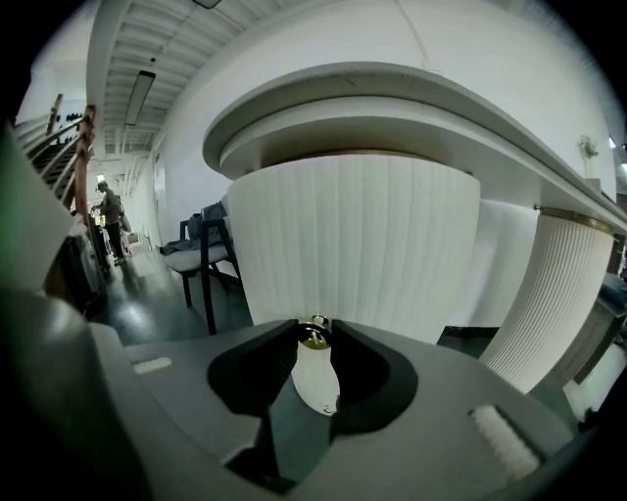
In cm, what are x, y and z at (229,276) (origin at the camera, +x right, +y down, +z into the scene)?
(-77.7, 25.8, 114.8)

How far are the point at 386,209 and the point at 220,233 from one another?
784 mm

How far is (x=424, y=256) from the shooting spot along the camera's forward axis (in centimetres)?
9.5

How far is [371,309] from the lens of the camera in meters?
0.106

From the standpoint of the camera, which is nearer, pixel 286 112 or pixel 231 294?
pixel 286 112

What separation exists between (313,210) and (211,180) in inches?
53.50

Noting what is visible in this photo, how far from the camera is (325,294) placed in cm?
10.7

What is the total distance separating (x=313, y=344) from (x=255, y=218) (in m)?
0.107

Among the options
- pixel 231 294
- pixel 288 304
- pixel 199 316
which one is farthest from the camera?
pixel 231 294

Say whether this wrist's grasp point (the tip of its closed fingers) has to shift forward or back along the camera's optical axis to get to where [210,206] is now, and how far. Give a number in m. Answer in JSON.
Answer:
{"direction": "forward", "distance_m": 0.784}

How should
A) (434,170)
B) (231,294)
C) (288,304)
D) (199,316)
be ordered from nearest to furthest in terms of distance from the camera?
(434,170), (288,304), (199,316), (231,294)

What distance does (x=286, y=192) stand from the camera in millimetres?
95

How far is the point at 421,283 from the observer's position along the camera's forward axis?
0.100 meters

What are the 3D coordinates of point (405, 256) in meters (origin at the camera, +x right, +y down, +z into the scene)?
(0.062, 0.007, 0.096)

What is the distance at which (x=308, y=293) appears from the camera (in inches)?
4.30

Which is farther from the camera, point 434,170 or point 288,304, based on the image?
point 288,304

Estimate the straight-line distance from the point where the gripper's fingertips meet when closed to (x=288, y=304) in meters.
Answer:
0.021

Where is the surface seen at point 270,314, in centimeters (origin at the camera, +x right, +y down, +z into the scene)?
(-4.4, 6.3, 12.5)

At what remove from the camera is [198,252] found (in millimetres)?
702

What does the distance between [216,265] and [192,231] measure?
0.338 meters

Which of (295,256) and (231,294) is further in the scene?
(231,294)

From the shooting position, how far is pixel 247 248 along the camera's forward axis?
116 millimetres

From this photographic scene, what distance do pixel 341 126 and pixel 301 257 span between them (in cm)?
10.4

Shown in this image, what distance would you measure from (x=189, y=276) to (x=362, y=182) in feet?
2.718

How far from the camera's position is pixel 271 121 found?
0.086 metres

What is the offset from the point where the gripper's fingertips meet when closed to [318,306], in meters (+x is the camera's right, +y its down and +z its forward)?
(0.007, -0.006, 0.004)

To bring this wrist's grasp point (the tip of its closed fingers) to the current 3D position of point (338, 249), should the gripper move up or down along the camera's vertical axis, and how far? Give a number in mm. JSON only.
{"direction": "up", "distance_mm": 52}
